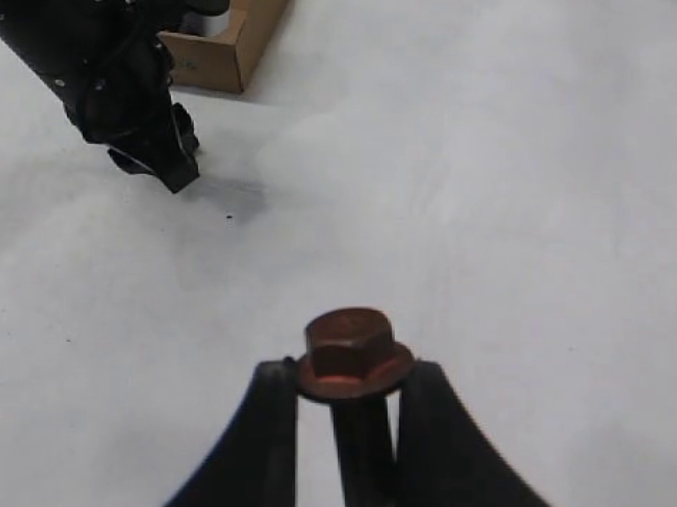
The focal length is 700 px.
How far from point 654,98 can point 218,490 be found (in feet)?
1.718

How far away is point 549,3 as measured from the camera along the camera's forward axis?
1.891 ft

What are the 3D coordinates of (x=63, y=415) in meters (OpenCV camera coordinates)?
(-0.157, 0.091, 0.410)

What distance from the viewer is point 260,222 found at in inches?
18.65

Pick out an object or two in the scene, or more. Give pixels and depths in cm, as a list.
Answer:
- box [248, 13]: 52.0 cm
- copper bolt [352, 351]: 11.2 cm

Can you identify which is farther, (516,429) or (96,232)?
(96,232)

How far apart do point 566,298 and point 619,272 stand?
4.0 centimetres

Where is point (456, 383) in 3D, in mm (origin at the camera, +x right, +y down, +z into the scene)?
(69, 75, 413)

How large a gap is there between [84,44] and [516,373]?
0.301 metres

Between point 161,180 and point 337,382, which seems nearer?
point 337,382

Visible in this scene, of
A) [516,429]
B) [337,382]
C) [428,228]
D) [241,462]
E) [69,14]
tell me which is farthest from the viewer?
[428,228]

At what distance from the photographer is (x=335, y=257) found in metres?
0.459

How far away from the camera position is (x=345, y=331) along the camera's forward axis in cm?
11.6

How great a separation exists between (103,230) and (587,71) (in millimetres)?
379

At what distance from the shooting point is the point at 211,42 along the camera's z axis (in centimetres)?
50.4

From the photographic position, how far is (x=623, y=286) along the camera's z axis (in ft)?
1.447

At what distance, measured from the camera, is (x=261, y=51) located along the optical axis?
556mm

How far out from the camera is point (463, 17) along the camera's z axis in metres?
0.571
